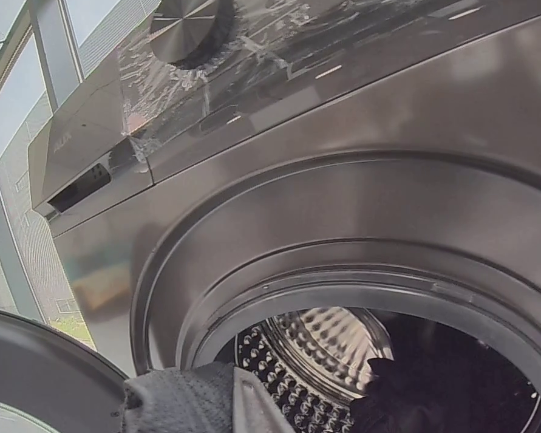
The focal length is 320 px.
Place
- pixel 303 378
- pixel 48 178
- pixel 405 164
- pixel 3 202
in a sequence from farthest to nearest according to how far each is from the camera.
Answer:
pixel 3 202
pixel 303 378
pixel 48 178
pixel 405 164

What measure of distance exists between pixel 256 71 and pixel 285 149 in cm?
4.5

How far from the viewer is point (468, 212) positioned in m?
0.147

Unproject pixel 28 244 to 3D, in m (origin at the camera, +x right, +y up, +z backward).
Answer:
(-1.639, -0.211, -1.770)

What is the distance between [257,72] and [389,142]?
0.254ft

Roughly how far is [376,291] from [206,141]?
0.438 ft

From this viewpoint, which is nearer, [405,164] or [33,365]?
[405,164]

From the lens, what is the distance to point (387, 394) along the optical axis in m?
0.379

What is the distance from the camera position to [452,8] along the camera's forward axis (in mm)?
117

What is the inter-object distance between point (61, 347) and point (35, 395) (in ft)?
0.173

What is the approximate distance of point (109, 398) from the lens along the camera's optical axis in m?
0.249

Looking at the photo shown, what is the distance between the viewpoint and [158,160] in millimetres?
209

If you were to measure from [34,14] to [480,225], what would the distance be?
1.739m

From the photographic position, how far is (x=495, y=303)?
149mm

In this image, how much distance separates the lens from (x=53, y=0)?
1102 millimetres

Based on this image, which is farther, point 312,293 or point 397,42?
point 312,293

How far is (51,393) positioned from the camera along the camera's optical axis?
22.3 cm

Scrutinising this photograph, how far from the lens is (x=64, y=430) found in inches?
8.81

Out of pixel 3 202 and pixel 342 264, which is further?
pixel 3 202

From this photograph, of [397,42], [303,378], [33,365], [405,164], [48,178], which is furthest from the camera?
[303,378]

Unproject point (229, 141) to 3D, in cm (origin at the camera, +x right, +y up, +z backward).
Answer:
(-2.4, 4.4, -18.3)

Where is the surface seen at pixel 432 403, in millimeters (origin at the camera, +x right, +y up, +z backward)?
(197, -219, -329)

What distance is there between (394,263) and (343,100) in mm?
91
